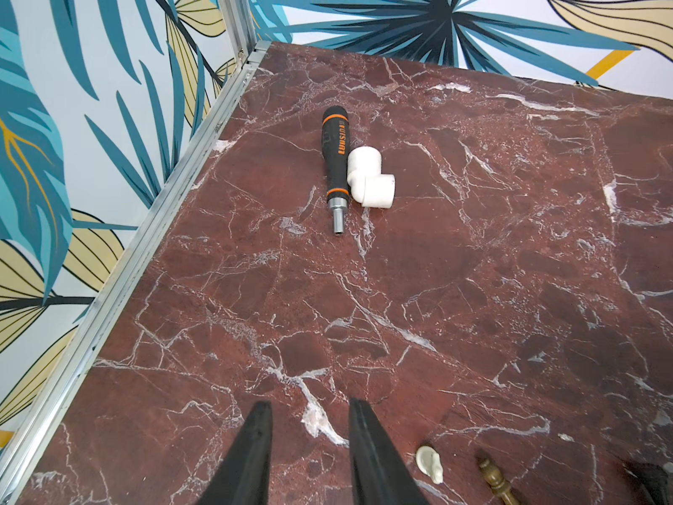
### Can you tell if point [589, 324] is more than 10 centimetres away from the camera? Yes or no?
Yes

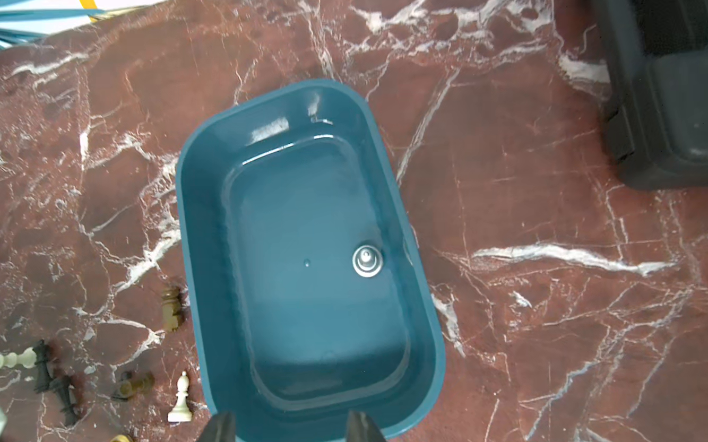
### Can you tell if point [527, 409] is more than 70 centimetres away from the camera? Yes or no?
No

